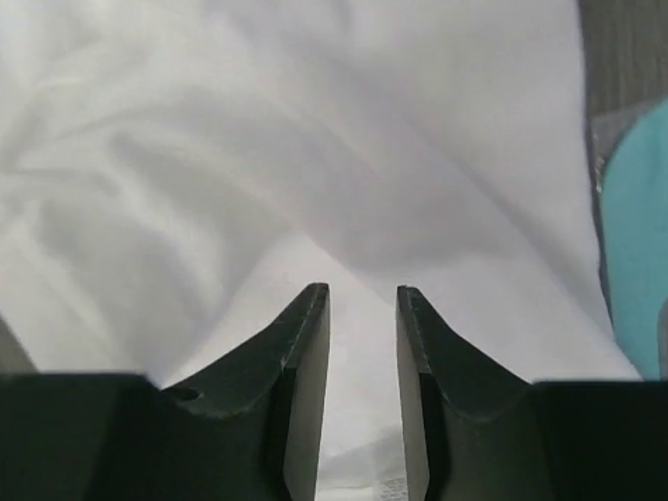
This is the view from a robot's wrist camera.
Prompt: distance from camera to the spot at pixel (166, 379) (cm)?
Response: 20.7

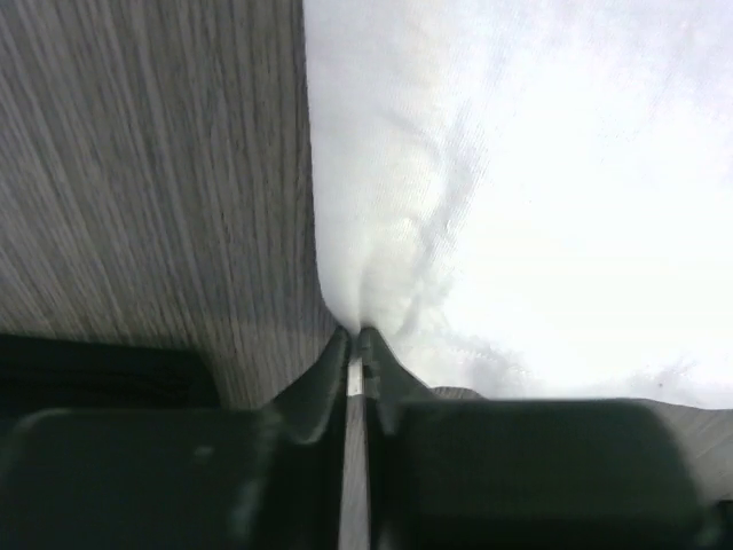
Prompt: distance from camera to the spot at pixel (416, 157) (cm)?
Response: 10.5

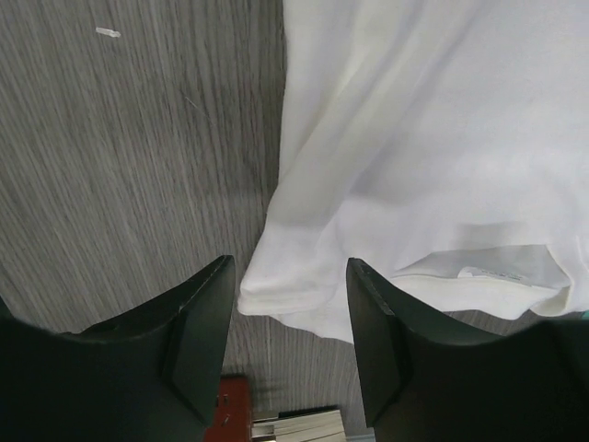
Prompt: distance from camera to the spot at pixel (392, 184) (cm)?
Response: 18.5

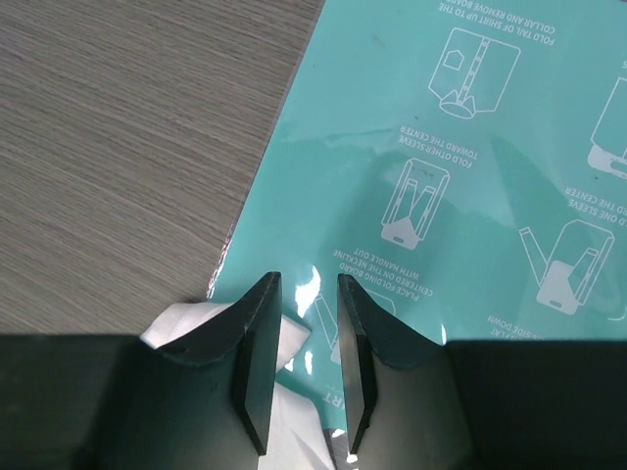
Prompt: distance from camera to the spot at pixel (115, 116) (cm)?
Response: 22.6

